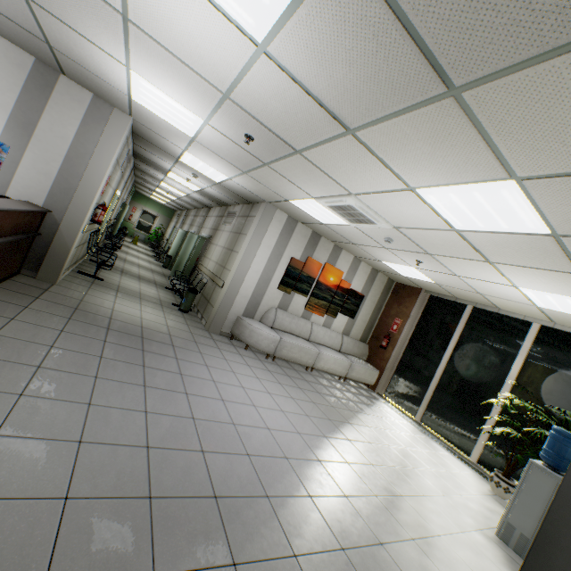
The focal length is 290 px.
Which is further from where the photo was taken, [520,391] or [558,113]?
[520,391]

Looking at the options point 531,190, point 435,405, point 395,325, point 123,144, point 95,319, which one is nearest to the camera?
point 531,190

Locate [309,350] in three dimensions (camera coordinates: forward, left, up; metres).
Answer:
(6.98, -0.58, -1.58)

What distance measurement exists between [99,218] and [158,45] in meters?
4.20

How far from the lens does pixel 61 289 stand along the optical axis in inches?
198

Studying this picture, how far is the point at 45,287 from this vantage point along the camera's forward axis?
4793 millimetres

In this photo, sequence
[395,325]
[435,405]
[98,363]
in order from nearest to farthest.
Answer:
[98,363] → [435,405] → [395,325]

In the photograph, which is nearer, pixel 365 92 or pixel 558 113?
pixel 558 113

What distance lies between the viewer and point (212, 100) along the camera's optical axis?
3.24 metres

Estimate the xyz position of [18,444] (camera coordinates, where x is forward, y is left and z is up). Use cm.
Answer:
(193, 181, -108)

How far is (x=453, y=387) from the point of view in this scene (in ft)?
22.4

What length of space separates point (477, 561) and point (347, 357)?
5163 millimetres

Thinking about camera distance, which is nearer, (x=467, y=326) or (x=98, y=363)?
(x=98, y=363)

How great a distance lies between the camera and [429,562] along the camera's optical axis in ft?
8.54

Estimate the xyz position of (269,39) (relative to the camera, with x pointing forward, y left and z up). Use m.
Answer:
(2.06, 0.11, 1.78)

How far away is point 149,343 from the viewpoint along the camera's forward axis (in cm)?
451

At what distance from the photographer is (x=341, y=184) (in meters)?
3.86

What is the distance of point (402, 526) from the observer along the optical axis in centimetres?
292

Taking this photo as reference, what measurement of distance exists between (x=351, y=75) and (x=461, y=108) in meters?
0.78

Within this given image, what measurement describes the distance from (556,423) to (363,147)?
20.5ft

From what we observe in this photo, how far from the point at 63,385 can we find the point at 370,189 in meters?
3.95

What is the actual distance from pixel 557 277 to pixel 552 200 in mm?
1963

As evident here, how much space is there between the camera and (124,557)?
1.58 m
